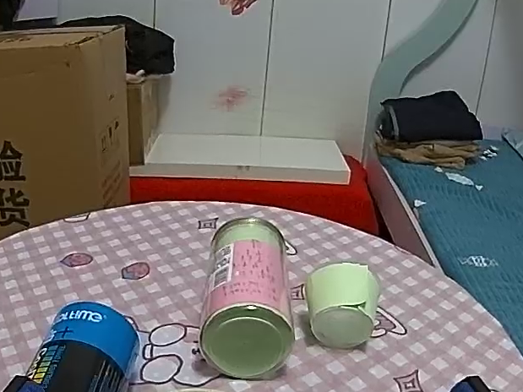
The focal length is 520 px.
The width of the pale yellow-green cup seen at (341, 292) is 5.3 cm.
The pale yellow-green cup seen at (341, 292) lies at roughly 39.0 cm from the camera.
